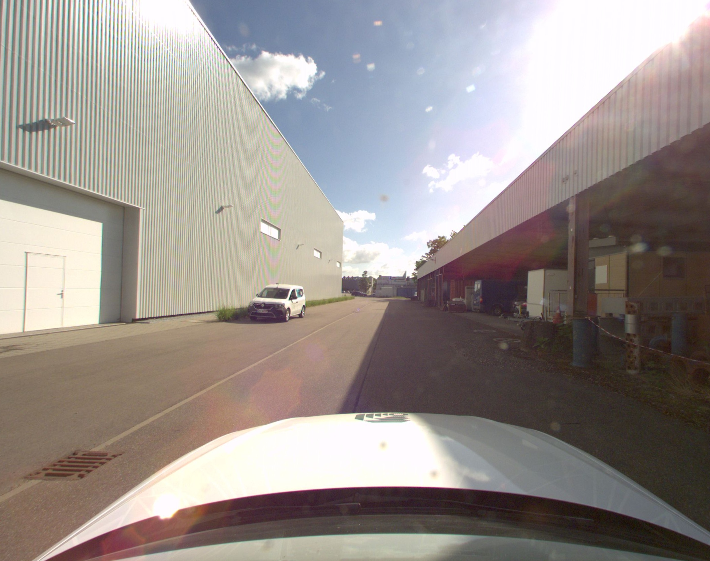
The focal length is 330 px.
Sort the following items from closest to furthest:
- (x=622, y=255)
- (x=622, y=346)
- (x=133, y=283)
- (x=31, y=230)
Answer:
(x=622, y=346) < (x=622, y=255) < (x=31, y=230) < (x=133, y=283)

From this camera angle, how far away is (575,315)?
765cm

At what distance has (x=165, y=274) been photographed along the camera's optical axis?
14.7 meters

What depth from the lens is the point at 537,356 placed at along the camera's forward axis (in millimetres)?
7088

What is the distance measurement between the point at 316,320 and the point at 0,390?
41.7 feet

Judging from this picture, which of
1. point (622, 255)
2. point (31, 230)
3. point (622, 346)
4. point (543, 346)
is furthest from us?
point (31, 230)

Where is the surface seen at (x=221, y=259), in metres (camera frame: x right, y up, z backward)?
(-7.53, 1.18, -19.21)

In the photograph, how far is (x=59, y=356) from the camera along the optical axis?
7.27 meters

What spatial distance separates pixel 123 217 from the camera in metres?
13.3

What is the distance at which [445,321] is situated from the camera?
16267mm

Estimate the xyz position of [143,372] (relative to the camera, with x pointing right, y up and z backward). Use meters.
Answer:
(-3.92, -1.71, -6.33)

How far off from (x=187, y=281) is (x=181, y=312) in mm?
1496

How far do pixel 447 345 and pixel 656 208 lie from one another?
11.5 m

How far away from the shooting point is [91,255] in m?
12.0

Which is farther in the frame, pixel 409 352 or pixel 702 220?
pixel 702 220

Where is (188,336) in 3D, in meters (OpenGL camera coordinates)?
(-5.14, -1.74, -10.51)

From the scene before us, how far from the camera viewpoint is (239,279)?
2149 centimetres

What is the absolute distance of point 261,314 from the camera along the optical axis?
15.2 m

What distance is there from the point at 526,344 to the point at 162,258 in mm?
14372

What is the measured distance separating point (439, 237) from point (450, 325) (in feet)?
192

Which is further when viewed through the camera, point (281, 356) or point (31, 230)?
point (31, 230)

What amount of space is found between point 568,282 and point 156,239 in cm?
1510

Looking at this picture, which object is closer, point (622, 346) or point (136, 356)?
point (622, 346)
